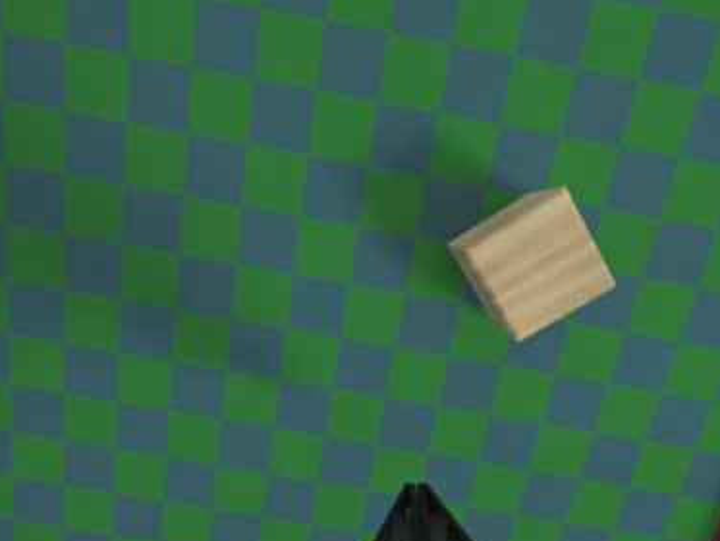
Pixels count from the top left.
Operator: Checking: how far is the cube seen at (531, 261) from my camera right now?
A) 10.6cm B) 5.9cm C) 19.1cm D) 34.2cm
Robot: A)
Operator: What's the camera depth reading for the point at (178, 190)?
A) 14.3cm B) 66.3cm C) 6.7cm D) 30.8cm
Robot: A)
Operator: Checking: how far is the point at (136, 105) from my camera right now?
A) 8.9cm B) 5.7cm C) 14.1cm
Robot: C)
Operator: What depth would a depth sensor at the camera report for the point at (690, 493)?
A) 22.3cm B) 14.1cm
Robot: B)
Operator: what is distance of the point at (628, 8) to the camera
A) 27.1cm B) 5.9cm C) 58.2cm D) 12.6cm
Robot: D)
Operator: Measure the straight-line distance from the point at (348, 323) to the point at (690, 493).
A) 15.0cm B) 32.8cm
Robot: A)
Operator: Depth of the point at (329, 143) from the viewer?
A) 37.3cm B) 22.6cm C) 61.3cm D) 13.8cm
Robot: D)
Operator: Could you estimate how far the point at (66, 267) is from the camera?
A) 32.6cm B) 15.0cm C) 6.9cm
Robot: B)
